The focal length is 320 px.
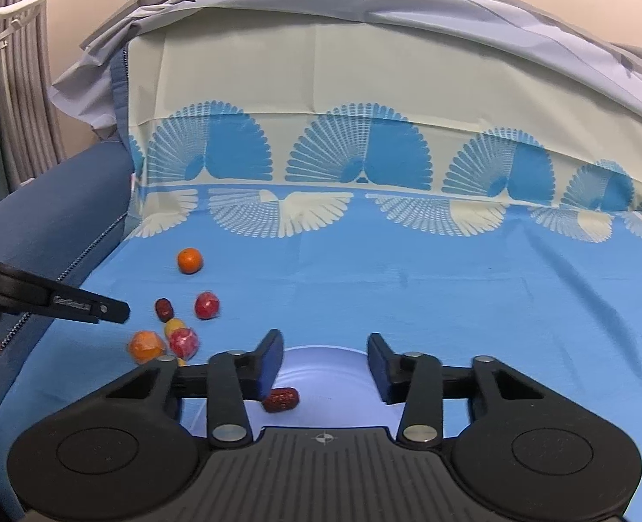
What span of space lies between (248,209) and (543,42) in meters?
0.71

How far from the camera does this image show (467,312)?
0.36 metres

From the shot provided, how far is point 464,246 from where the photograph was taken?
1.540 ft

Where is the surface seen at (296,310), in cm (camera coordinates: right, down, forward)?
(-2.8, 5.8, 37.8)

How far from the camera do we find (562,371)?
0.871 ft

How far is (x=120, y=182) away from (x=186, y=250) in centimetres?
25.8

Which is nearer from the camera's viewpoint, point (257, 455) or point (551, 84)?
point (257, 455)

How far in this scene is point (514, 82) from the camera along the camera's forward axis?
0.49 metres

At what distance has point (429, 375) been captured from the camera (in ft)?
0.27

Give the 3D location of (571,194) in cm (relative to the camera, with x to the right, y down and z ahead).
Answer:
(57.5, -15.5, 57.2)

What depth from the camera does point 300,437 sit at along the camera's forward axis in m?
0.06

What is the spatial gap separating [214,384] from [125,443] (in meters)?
0.03

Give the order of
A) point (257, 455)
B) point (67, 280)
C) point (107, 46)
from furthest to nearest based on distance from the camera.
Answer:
point (107, 46) → point (67, 280) → point (257, 455)

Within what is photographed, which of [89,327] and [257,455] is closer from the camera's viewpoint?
[257,455]

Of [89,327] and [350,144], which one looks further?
[350,144]

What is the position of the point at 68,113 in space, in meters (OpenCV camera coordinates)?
(-0.594, -0.347, 0.529)

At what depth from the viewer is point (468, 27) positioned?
17.70 inches

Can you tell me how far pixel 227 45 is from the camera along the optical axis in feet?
1.65

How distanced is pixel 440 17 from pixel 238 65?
39.4 centimetres

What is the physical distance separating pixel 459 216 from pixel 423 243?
0.394ft

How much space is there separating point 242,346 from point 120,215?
0.41 meters

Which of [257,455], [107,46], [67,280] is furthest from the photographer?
[107,46]

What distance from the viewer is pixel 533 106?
507 millimetres
